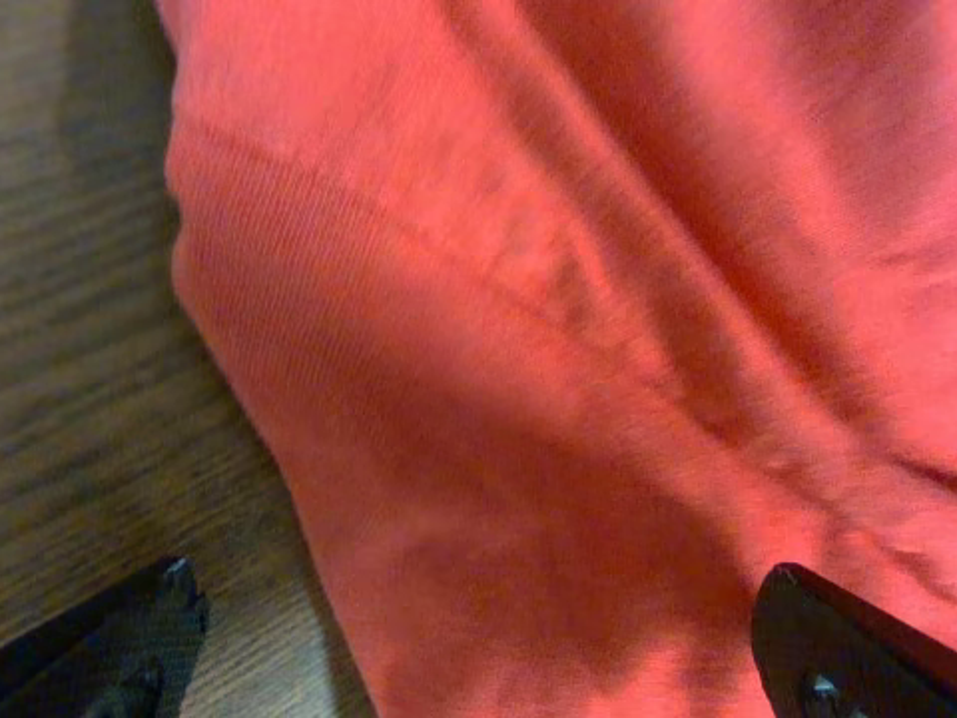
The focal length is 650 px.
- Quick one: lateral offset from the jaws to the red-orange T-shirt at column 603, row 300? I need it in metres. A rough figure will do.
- 0.02 m right.
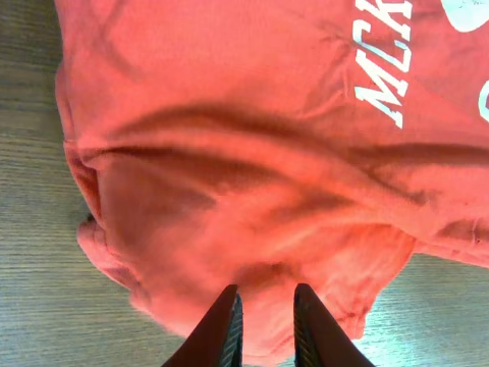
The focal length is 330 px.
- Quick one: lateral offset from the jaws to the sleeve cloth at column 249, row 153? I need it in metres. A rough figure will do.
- 0.01 m left.
